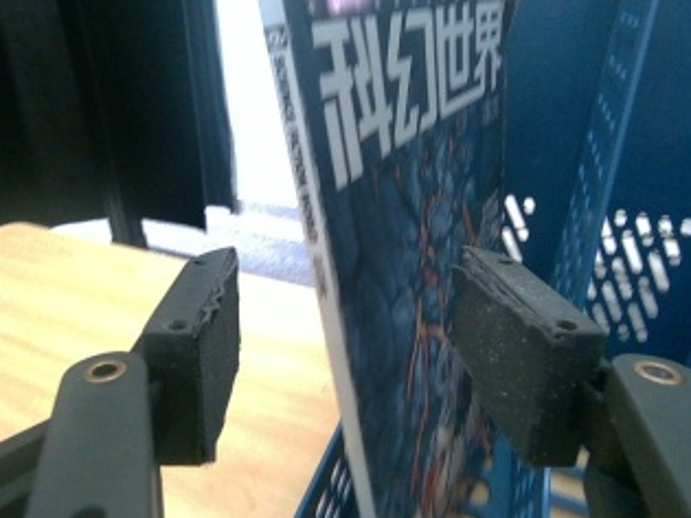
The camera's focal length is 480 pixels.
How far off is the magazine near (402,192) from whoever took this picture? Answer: Roughly 16.3 centimetres.
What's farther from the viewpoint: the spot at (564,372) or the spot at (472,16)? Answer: The spot at (472,16), it's more distant.
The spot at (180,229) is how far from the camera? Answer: It's about 162.9 centimetres away.
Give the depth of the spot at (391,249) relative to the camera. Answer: I'd estimate 15.9 centimetres.
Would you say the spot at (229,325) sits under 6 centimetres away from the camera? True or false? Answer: False.
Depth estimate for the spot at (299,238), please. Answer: Roughly 185.0 centimetres from the viewpoint.
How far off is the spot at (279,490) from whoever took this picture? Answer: It's about 27.7 centimetres away.
